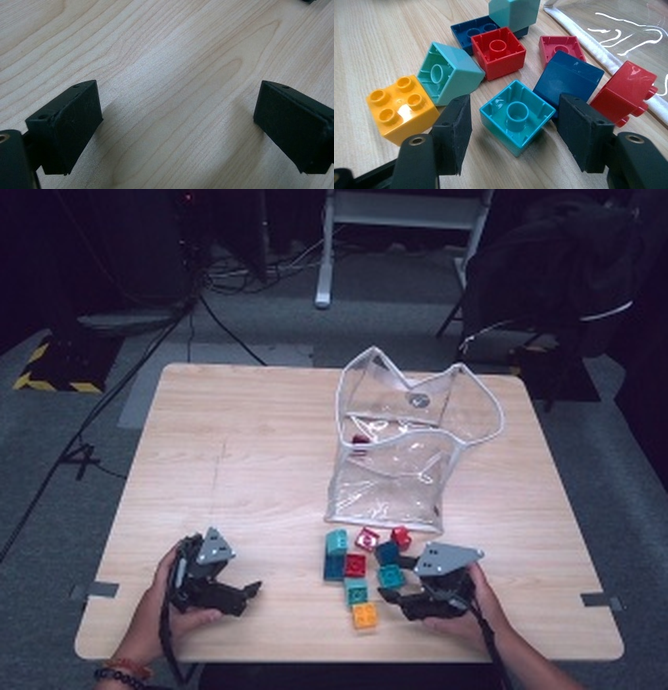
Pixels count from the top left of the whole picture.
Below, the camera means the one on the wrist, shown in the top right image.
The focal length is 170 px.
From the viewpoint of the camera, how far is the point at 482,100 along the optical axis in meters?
0.13

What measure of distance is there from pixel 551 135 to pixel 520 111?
0.03 meters

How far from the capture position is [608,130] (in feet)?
0.21

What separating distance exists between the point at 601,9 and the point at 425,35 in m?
0.20

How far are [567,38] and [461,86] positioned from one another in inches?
3.88

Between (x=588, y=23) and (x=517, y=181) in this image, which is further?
(x=588, y=23)

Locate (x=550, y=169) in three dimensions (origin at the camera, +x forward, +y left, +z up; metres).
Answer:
(0.102, -0.030, -0.045)

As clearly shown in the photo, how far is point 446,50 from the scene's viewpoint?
0.12 m

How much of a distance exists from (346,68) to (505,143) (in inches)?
5.74

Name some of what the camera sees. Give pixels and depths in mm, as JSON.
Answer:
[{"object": "yellow studded brick", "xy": [398, 108], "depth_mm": 101}, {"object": "upturned teal plastic brick", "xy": [517, 115], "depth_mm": 108}]

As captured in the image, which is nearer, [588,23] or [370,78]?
[370,78]

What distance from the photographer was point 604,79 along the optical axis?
14.0cm

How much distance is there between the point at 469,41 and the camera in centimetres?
14.7

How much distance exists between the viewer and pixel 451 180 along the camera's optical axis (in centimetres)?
9.8

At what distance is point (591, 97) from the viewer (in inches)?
5.10

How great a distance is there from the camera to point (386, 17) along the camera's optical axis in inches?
7.16

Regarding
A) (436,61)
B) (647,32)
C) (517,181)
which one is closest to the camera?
(517,181)

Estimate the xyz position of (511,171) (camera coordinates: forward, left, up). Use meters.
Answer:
(0.101, -0.006, -0.045)
